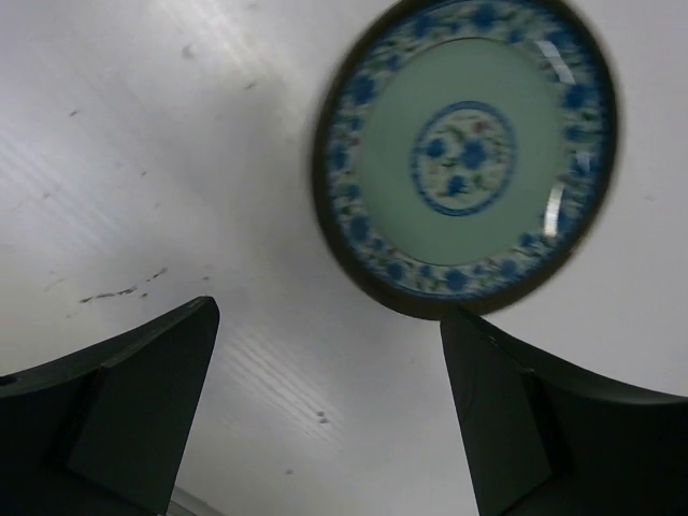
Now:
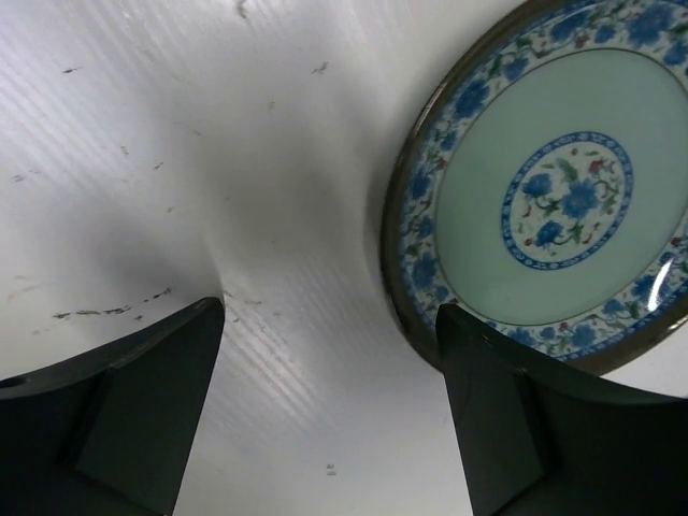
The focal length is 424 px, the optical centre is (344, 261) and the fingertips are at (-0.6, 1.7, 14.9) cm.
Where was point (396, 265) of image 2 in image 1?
[331, 223]
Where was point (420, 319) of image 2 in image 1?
[363, 266]
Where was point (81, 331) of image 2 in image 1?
[100, 312]
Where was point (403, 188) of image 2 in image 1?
[324, 163]
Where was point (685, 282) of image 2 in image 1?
[581, 211]
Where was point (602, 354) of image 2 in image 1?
[528, 281]
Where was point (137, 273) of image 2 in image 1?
[138, 259]
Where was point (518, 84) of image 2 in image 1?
[400, 74]
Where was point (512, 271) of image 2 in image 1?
[433, 220]
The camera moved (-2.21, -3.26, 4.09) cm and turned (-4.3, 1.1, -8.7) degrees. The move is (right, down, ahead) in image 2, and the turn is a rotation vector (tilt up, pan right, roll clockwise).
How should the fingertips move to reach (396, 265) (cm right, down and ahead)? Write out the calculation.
Match in image 1: (331, 223)
Lens distortion: small
With the camera's turn undone = (331, 223) rotated by (4.3, -1.1, 8.7) degrees = (331, 189)
Shift in y = 189 - 265 = -76 px
Pixels from centre = 189 - 261 = -72 px
Depth = (focal length · move down - pixels from centre · move ahead) / shift = (424 · (-3.26) - (-72) · 4.09) / (-76) = (-1382.24 - (-294.48)) / (-76) = -1087.76 / (-76) = 14.3 cm
Right of the camera = (x - centre x) · depth / focal length = (396 - 344) · 14.3 / 424 = 1.8 cm
Down from the camera = (y - centre y) · depth / focal length = (265 - 261) · 14.3 / 424 = 0.1 cm
Offset = (right, down, depth) - fingertips = (1.8, 0.1, 14.3) - (-0.6, 1.7, 14.9) = (2.4, -1.6, -0.6) cm
If I closed now, would that point be between the fingertips? maybe
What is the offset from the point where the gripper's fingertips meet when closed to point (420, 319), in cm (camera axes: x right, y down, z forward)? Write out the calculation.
Match in image 1: (363, 266)
Lens distortion: small
With the camera's turn undone = (363, 266) rotated by (4.3, -1.1, 8.7) degrees = (356, 236)
Shift in y = 236 - 319 = -83 px
Pixels from centre = 236 - 261 = -25 px
Depth = (focal length · move down - pixels from centre · move ahead) / shift = (424 · (-3.26) - (-25) · 4.09) / (-83) = (-1382.24 - (-102.25)) / (-83) = -1279.99 / (-83) = 15.4 cm
Right of the camera = (x - centre x) · depth / focal length = (420 - 344) · 15.4 / 424 = 2.8 cm
Down from the camera = (y - centre y) · depth / focal length = (319 - 261) · 15.4 / 424 = 2.1 cm
Offset = (right, down, depth) - fingertips = (2.8, 2.1, 15.4) - (-0.6, 1.7, 14.9) = (3.4, 0.4, 0.5) cm
If I closed now, would that point be between the fingertips? maybe
